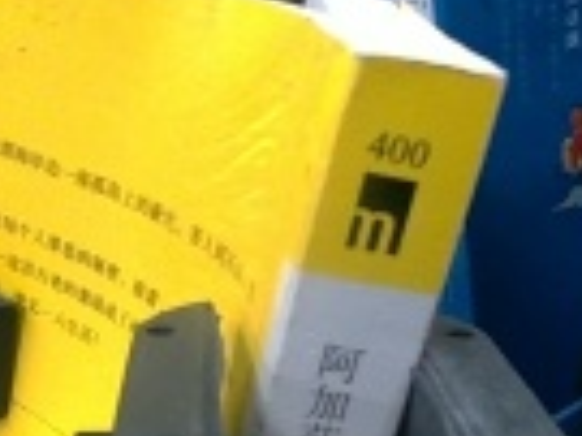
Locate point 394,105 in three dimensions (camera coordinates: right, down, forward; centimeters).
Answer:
(0.8, -0.9, 8.1)

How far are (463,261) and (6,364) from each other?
195mm

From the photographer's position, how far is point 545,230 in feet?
1.055

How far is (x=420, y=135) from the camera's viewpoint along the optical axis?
8.3 cm

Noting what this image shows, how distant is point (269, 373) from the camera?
0.087 m

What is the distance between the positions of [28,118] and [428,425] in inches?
3.17

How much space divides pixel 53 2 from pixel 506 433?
8.7 cm

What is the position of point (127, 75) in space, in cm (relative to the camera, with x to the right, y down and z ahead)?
(-2.2, -1.9, 12.7)

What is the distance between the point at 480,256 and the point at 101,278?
198mm

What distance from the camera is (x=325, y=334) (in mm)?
87

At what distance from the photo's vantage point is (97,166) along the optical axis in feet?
0.435

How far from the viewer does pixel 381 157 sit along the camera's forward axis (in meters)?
0.083

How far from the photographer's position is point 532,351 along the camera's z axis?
1.107ft

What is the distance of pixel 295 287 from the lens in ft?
0.279

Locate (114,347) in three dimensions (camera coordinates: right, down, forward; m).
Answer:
(-0.027, 0.019, 0.138)

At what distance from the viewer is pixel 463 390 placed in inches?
3.35

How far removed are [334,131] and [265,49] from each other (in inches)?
0.62
